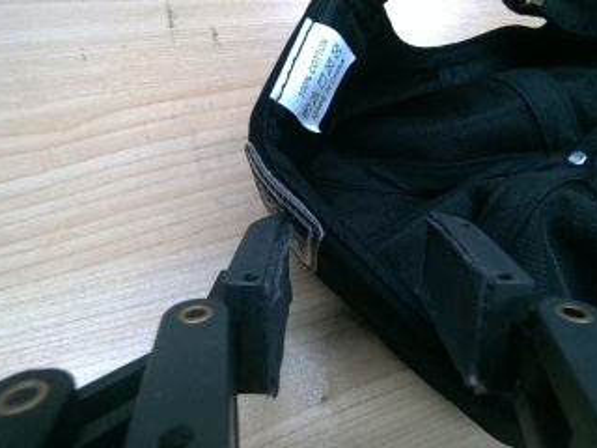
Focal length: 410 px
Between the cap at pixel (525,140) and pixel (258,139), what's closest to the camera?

Pixel (258,139) is closest.

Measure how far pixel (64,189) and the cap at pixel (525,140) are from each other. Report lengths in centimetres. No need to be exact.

18 cm or so.

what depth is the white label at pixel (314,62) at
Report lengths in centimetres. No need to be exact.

11 cm.

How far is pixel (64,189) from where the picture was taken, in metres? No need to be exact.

The camera is 0.16 m from pixel (64,189).

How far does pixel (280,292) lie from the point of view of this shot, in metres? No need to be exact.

Around 0.08 m.

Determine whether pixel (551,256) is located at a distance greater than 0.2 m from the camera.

No

